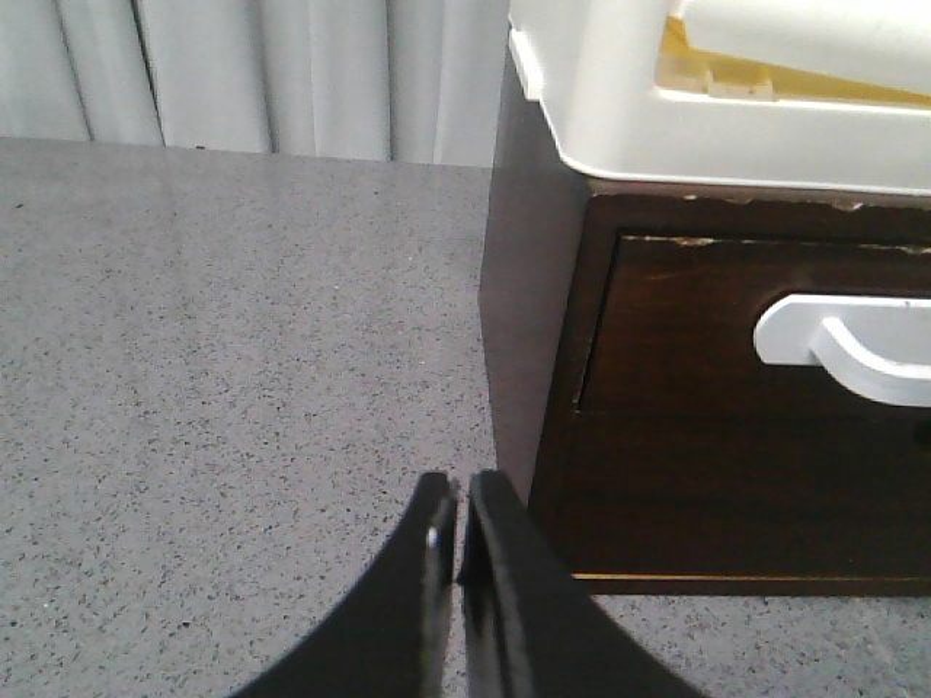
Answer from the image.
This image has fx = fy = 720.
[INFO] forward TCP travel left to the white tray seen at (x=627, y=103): 129 mm
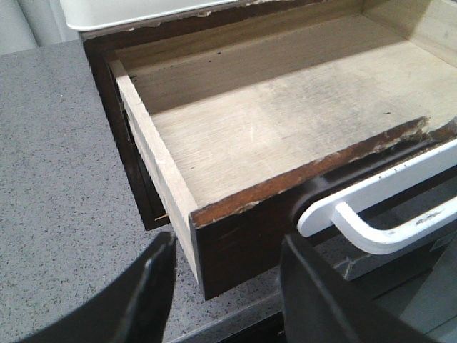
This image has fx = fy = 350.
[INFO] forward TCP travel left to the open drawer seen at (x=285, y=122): 206 mm
